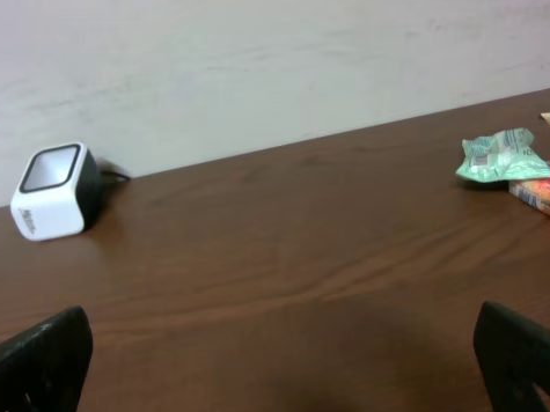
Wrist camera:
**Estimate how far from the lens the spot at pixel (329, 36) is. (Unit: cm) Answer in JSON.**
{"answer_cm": 53.1}

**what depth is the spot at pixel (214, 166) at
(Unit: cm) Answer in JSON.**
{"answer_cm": 61.3}

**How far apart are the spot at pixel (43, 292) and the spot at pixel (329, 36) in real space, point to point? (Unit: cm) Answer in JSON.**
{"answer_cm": 48.6}

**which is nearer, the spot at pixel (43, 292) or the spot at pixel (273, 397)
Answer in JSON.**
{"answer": "spot at pixel (273, 397)"}

